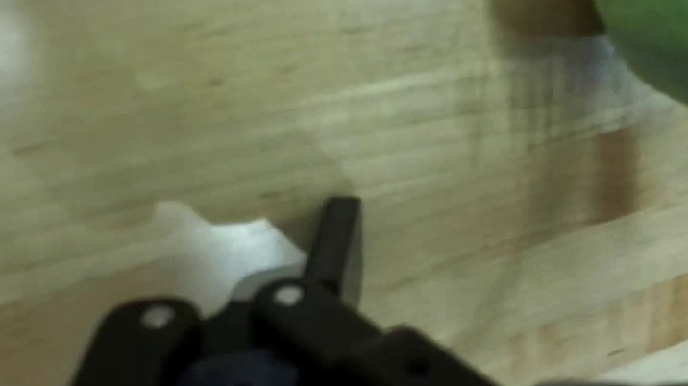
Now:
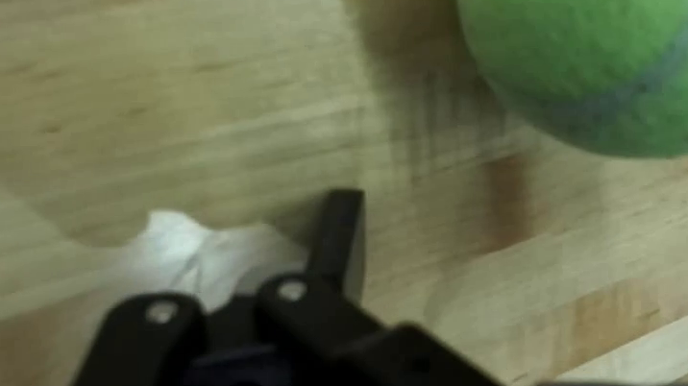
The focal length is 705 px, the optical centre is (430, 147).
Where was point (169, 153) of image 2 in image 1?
[312, 109]
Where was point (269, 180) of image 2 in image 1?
[398, 140]
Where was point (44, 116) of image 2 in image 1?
[209, 69]
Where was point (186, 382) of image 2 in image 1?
on the gripper
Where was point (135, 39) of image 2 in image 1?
[291, 1]
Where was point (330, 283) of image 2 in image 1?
on the gripper
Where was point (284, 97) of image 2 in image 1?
[417, 61]
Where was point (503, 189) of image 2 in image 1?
[611, 161]
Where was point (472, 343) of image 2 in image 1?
[573, 311]
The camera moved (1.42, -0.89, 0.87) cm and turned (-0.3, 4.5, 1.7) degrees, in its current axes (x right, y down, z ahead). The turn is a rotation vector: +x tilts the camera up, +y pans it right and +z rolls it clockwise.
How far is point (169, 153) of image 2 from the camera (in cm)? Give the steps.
In image 1: (312, 109)
Lens distortion: small
Corrected for the turn = (312, 109) rotated by (0.3, -4.5, -1.7) degrees = (253, 109)
Disparity in x = 253 - 169 = 84 px
Pixels from centre = 253 - 430 = -177 px
Depth = (focal length × move right - pixels from centre × move ahead) / disparity = (705 × 1.42 - (-177) × 0.87) / 84 = (1001.1 - (-153.99)) / 84 = 1155.09 / 84 = 13.8 cm
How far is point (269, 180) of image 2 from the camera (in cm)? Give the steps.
In image 1: (398, 140)
Lens distortion: small
Corrected for the turn = (398, 140) rotated by (0.3, -4.5, -1.7) degrees = (342, 138)
Disparity in x = 342 - 269 = 73 px
Pixels from centre = 342 - 430 = -88 px
Depth = (focal length × move right - pixels from centre × move ahead) / disparity = (705 × 1.42 - (-88) × 0.87) / 73 = (1001.1 - (-76.56)) / 73 = 1077.66 / 73 = 14.8 cm
